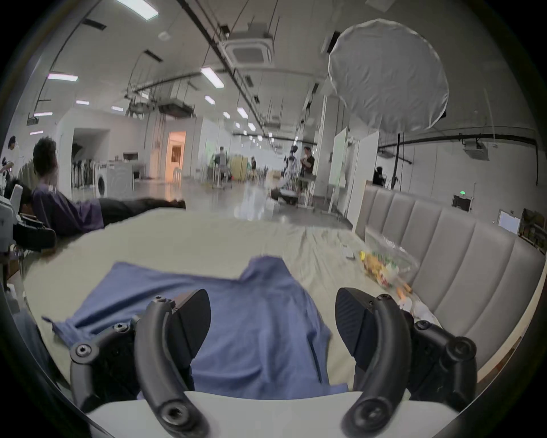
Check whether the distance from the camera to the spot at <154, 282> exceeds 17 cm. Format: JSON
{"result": true}
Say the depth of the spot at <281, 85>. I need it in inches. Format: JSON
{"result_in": 208.4}
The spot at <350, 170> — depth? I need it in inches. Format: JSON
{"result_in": 134.7}
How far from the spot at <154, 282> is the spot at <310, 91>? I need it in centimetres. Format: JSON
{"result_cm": 727.8}
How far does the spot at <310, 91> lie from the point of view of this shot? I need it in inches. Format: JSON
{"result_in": 198.1}
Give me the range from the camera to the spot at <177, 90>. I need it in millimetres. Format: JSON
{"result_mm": 4572}
